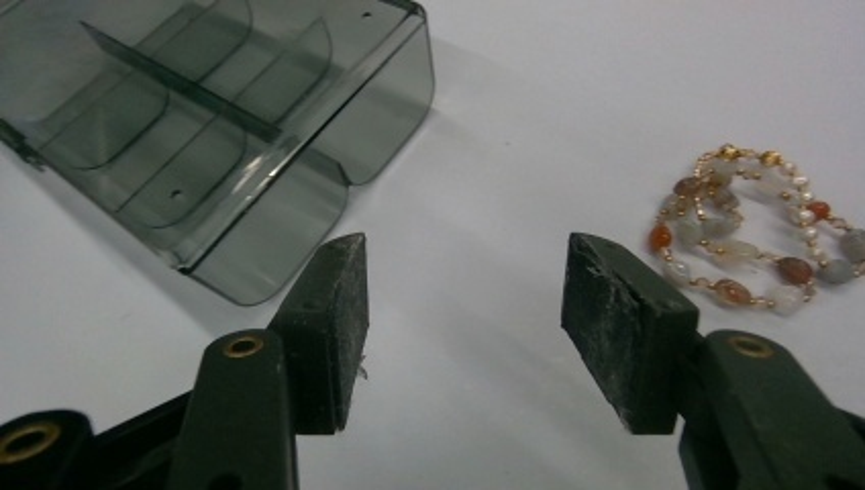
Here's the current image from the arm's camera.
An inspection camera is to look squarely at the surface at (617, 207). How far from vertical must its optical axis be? 0 deg
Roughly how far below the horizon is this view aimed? 62 deg
